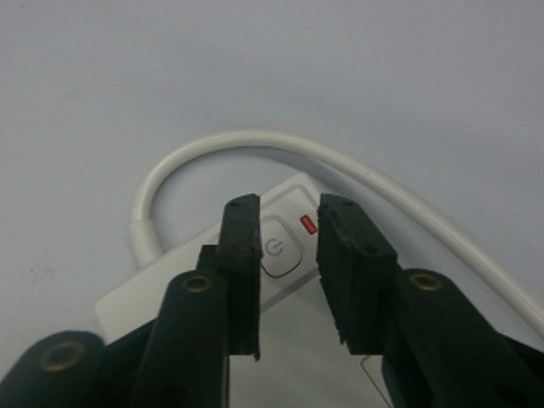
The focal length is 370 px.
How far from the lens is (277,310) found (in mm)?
114

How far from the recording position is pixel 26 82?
168mm

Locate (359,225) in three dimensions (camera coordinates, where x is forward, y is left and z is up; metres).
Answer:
(0.085, -0.020, -0.005)

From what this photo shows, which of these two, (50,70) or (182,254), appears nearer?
(182,254)

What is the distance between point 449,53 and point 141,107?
0.142m

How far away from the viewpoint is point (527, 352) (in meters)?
0.065

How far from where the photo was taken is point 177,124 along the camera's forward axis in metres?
0.161

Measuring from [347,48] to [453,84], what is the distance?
0.049m

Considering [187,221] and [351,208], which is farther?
[187,221]

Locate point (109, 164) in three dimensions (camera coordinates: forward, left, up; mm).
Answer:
(156, 70, 17)

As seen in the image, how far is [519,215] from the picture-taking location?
14.9cm

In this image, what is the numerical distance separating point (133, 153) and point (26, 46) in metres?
0.084

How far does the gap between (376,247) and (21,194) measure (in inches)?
5.86

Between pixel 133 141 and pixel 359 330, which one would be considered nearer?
pixel 359 330

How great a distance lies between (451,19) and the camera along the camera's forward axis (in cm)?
17.6

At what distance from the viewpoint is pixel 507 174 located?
0.154 metres

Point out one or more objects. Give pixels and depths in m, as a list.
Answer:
- round power button [281,249]: 0.119 m
- red light [308,225]: 0.121 m

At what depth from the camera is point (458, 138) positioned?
0.158 meters
